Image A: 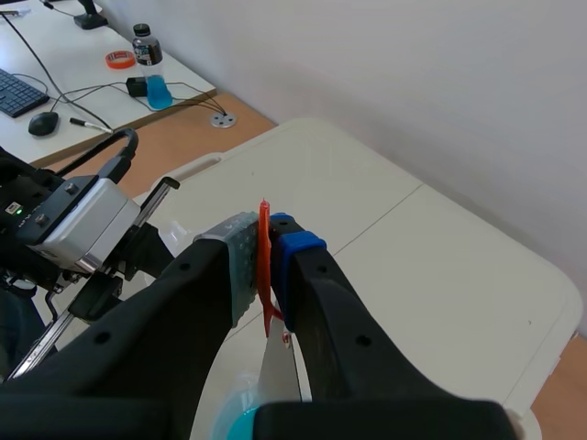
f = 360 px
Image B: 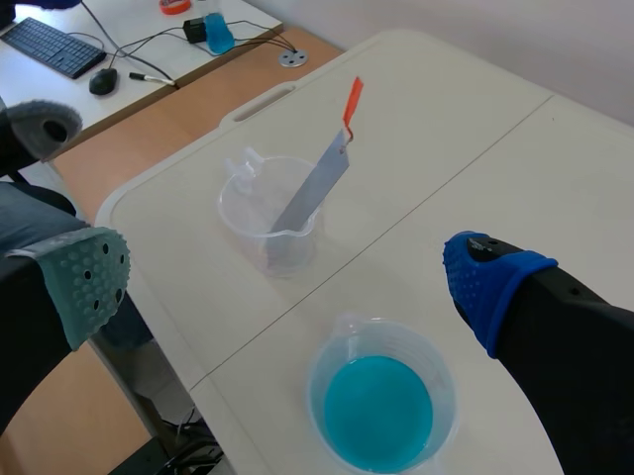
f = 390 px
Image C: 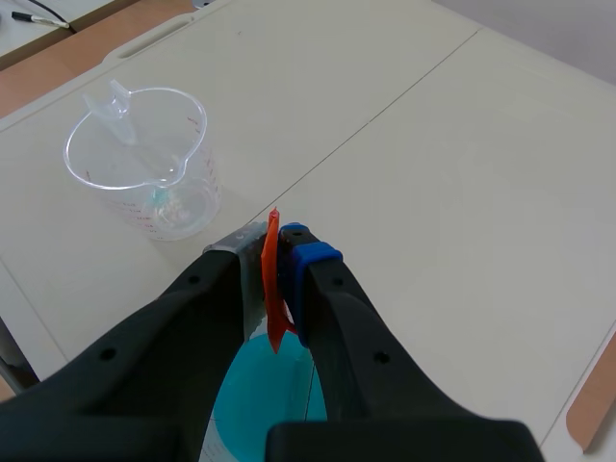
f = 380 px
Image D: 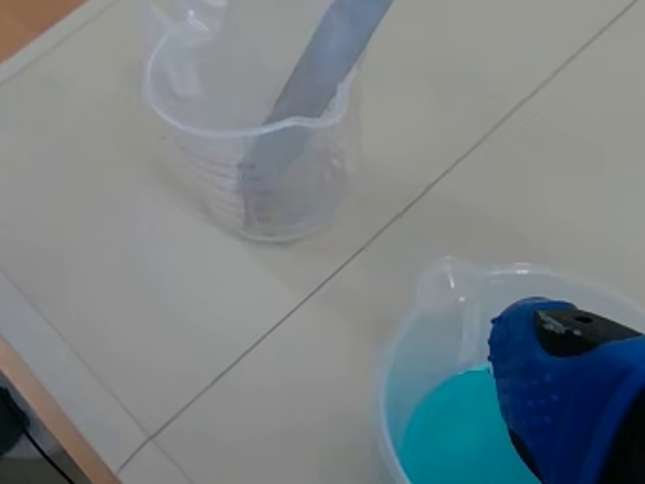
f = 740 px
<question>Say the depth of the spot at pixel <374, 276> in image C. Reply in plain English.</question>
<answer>The camera depth at the spot at pixel <374, 276> in image C is 0.290 metres.</answer>
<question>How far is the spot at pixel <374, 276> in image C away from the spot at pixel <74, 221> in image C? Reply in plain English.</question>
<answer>Taking depth into account, the spot at pixel <374, 276> in image C and the spot at pixel <74, 221> in image C are 0.255 metres apart.</answer>
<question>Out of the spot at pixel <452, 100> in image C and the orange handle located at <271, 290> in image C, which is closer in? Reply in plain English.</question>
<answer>Of the orange handle located at <271, 290> in image C and the spot at pixel <452, 100> in image C, the one nearer the lens is the orange handle located at <271, 290> in image C.</answer>
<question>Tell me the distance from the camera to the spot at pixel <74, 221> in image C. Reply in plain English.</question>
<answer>The camera's distance to the spot at pixel <74, 221> in image C comes out to 0.317 metres.</answer>
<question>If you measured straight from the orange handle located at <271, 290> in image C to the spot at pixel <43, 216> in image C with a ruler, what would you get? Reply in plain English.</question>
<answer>The segment joining the orange handle located at <271, 290> in image C and the spot at pixel <43, 216> in image C has a length of 0.299 metres.</answer>
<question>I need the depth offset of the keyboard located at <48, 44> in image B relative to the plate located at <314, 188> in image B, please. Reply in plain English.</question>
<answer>The additional distance from the camera to the keyboard located at <48, 44> in image B, beyond the plate located at <314, 188> in image B, is 0.777 metres.</answer>
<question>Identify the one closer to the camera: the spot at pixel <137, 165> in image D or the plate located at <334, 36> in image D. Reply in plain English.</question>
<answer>Of the spot at pixel <137, 165> in image D and the plate located at <334, 36> in image D, the camera is closer to the plate located at <334, 36> in image D.</answer>
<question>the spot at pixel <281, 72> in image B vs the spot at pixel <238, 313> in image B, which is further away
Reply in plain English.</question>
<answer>In terms of distance to the camera, between the spot at pixel <281, 72> in image B and the spot at pixel <238, 313> in image B the larger belongs to the spot at pixel <281, 72> in image B.</answer>
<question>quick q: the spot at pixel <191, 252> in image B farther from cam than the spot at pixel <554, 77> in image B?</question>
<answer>no</answer>
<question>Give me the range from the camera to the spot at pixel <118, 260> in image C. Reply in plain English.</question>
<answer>The distance between the lens and the spot at pixel <118, 260> in image C is 0.299 metres.</answer>
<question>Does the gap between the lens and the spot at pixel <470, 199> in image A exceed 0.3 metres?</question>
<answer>yes</answer>
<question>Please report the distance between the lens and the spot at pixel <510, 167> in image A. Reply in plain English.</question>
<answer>The camera is separated from the spot at pixel <510, 167> in image A by 0.606 metres.</answer>
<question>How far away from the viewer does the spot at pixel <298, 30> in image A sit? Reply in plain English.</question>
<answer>The camera sees the spot at pixel <298, 30> in image A at a depth of 0.801 metres.</answer>
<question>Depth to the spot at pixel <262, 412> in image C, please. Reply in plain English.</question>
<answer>Looking through the camera, the spot at pixel <262, 412> in image C is about 0.226 metres away.</answer>
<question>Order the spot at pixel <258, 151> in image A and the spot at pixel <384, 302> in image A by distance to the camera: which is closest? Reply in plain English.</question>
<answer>Between the spot at pixel <258, 151> in image A and the spot at pixel <384, 302> in image A, the one closer to the camera is the spot at pixel <384, 302> in image A.</answer>
